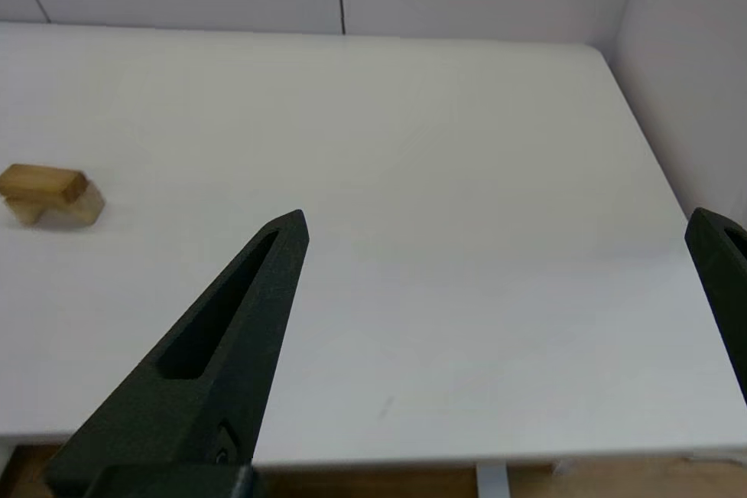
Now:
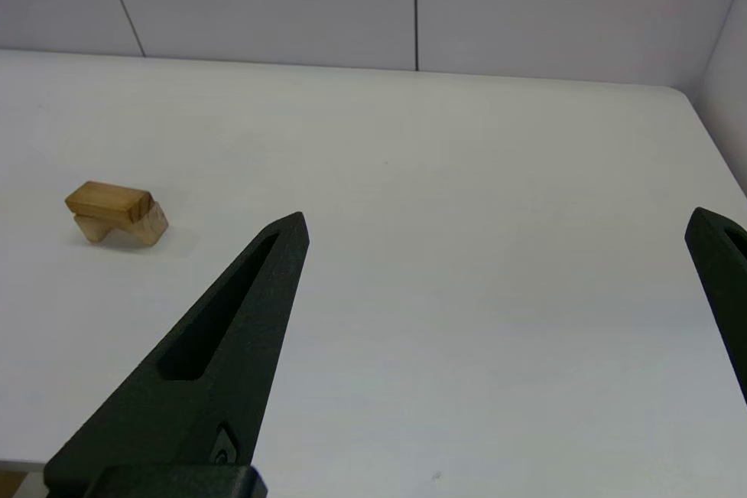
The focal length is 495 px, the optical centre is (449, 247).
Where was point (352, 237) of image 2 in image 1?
[290, 205]
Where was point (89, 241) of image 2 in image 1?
[23, 223]
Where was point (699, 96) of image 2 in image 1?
[614, 53]
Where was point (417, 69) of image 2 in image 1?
[342, 32]
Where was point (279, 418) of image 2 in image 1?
hidden
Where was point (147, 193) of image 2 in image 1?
[80, 173]
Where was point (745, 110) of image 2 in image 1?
[650, 67]
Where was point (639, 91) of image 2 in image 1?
[558, 49]
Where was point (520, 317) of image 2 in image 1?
[449, 268]
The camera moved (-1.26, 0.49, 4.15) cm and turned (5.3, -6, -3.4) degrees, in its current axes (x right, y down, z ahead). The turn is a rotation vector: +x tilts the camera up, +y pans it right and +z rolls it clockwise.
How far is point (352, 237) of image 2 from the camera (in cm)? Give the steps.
Same point in image 1: (290, 205)
Lens distortion: small
Without the rotation = (290, 205) rotated by (-5.3, 6, 3.4) degrees = (347, 244)
Shift in y = 244 - 237 = 7 px, too small to triangulate
Estimated depth ≈ 44.7 cm
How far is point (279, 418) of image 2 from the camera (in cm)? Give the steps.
Same point in image 1: hidden, so can't triangulate
Estimated depth ≈ 31.8 cm
